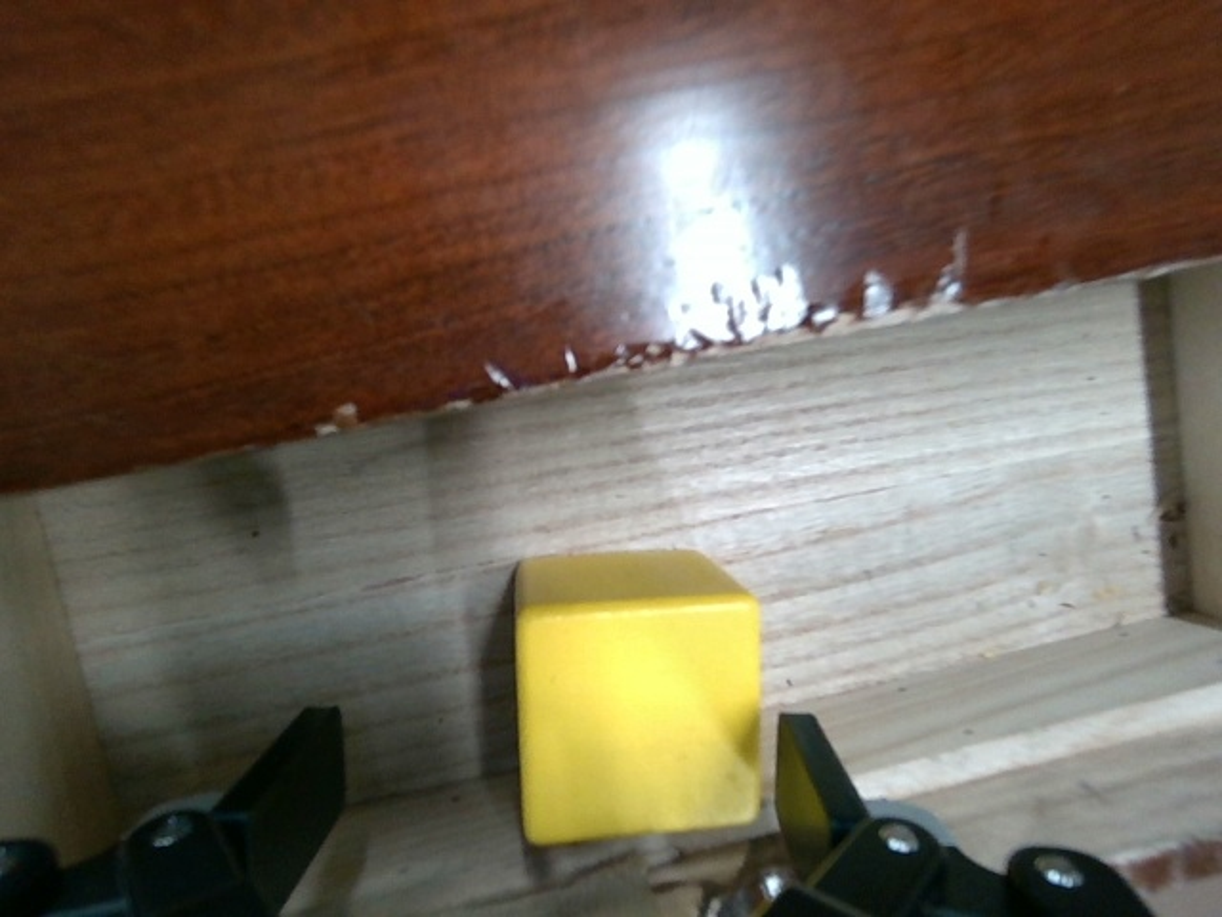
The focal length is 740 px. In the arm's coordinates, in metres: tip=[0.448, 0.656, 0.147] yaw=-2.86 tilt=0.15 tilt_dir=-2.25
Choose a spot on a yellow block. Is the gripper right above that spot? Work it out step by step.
Yellow block: pixel (638, 692)
Spot straight below the gripper: (567, 730)
Gap right in the picture ≈ 0.013 m
Gap up in the picture ≈ 0.014 m
Picture right, in the arm's axes = (cos(yaw), sin(yaw)) = (cos(-2.86), sin(-2.86)) = (-0.961, -0.278)
Picture up, in the arm's axes = (-sin(yaw), cos(yaw)) = (0.278, -0.961)
Move = gap right × picture right + gap up × picture up = 0.013 × (-0.961, -0.278) + 0.014 × (0.278, -0.961) = (-0.009, -0.017) m
Goal = tip + move = (0.448, 0.656) + (-0.009, -0.017) = (0.439, 0.639) m
Distance to move = √((-0.009)² + (-0.017)²) = 0.019 m
Lined up (within 0.02 m)? 0.019 < 0.02, so yes
